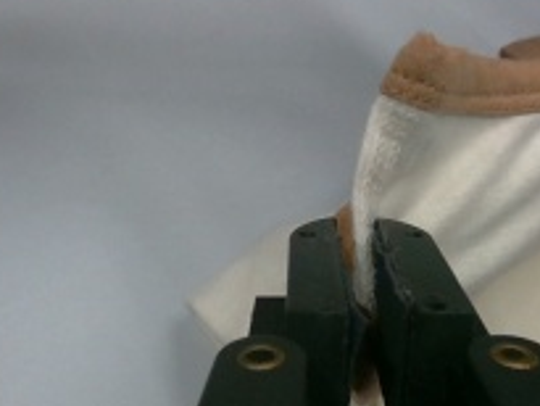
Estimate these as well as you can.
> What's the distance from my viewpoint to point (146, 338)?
The camera depth at point (146, 338) is 16.7 cm.
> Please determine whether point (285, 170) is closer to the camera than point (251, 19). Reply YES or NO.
YES.
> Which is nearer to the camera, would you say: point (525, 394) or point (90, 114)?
Comparing point (525, 394) and point (90, 114), the smaller distance from the camera belongs to point (525, 394).
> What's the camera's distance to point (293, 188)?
The depth of point (293, 188) is 19.9 cm.
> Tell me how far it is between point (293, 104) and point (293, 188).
As the crow flies, point (293, 104) to point (293, 188) is 4.0 cm.
